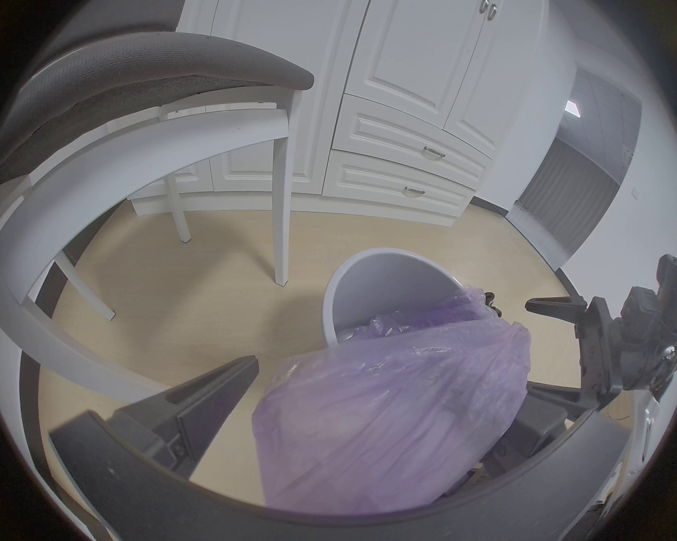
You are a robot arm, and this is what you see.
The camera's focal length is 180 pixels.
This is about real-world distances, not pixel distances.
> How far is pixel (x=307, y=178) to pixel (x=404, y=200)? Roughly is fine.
Pixel (x=307, y=178) and pixel (x=404, y=200) are 17 inches apart.
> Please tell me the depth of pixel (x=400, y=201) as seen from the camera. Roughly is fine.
The image puts pixel (x=400, y=201) at a depth of 30 inches.
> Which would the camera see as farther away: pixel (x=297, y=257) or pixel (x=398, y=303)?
Of the two, pixel (x=297, y=257) and pixel (x=398, y=303), the farther is pixel (x=297, y=257).
